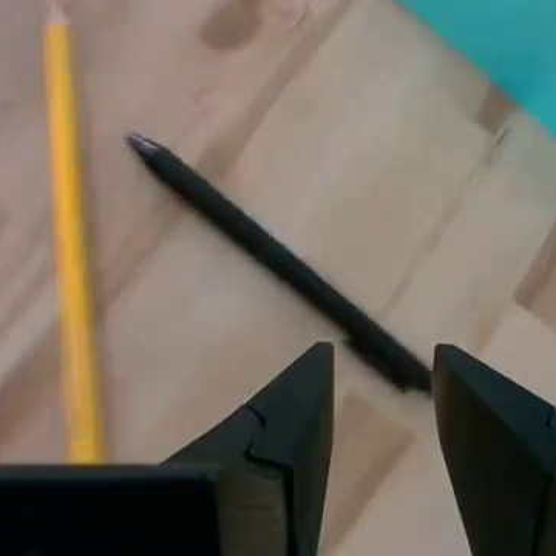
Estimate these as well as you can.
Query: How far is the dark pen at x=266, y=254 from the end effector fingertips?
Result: 0.082 meters
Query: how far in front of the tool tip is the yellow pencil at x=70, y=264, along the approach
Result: 0.055 meters
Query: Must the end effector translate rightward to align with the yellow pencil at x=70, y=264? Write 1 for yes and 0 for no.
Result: 0
